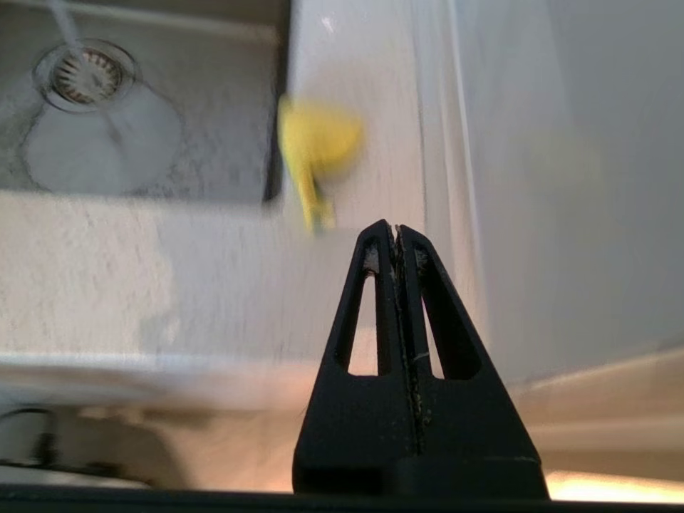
**Question:** Please compute the straight-line distance between the surface at <48, 435> and the yellow sponge @ <314, 145>. Measure in m. A rough figure will do.
**Answer:** The vector from the surface at <48, 435> to the yellow sponge @ <314, 145> has a length of 1.05 m.

**Question:** Please compute the straight-line distance between the surface at <68, 286> and the surface at <136, 278>. Measure in m. A rough figure will do.
**Answer:** The vector from the surface at <68, 286> to the surface at <136, 278> has a length of 0.04 m.

**Question:** Please compute the straight-line distance between the surface at <112, 147> and the surface at <609, 296>. Measure in m. A rough figure will do.
**Answer:** The vector from the surface at <112, 147> to the surface at <609, 296> has a length of 0.55 m.

**Question:** Please compute the straight-line distance between the surface at <434, 79> and the surface at <509, 350>. Measure in m. A rough figure will do.
**Answer:** The vector from the surface at <434, 79> to the surface at <509, 350> has a length of 0.19 m.

**Question:** Does the camera see the surface at <509, 350> from a shorter distance than the yellow sponge @ <314, 145>?
**Answer:** Yes

**Question:** If I'm looking through this camera, how far away is the surface at <112, 147>? Measure in m. A rough figure will do.
**Answer:** The z-distance from the camera to the surface at <112, 147> is 0.54 m.

**Question:** Tell me the distance between the camera and the surface at <609, 296>. Measure in m. A rough figure will do.
**Answer:** The estimated depth of the surface at <609, 296> from the camera is 0.17 m.

**Question:** Quick one: depth of the surface at <434, 79>? Measure in m. A rough figure will do.
**Answer:** The camera is separated from the surface at <434, 79> by 0.31 m.

